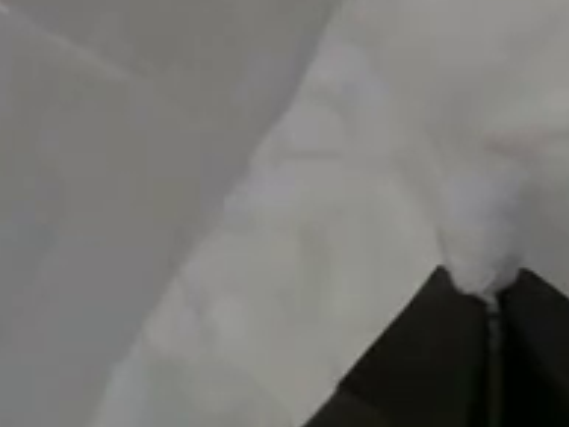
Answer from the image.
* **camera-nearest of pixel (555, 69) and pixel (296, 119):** pixel (555, 69)
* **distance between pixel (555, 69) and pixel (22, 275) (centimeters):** 13
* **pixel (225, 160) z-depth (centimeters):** 20
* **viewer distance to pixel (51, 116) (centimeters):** 23
